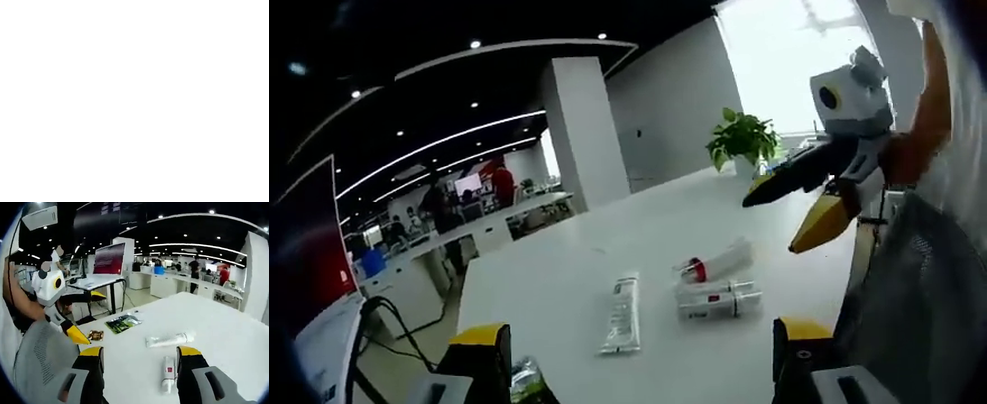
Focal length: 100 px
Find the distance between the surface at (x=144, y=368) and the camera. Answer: The camera is 23.6 cm from the surface at (x=144, y=368).
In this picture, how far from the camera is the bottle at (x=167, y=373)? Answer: Roughly 19.2 cm.
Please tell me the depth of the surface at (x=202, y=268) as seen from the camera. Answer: Somewhere near 389.2 cm.
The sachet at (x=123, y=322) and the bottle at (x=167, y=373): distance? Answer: They're about 31.5 cm apart.
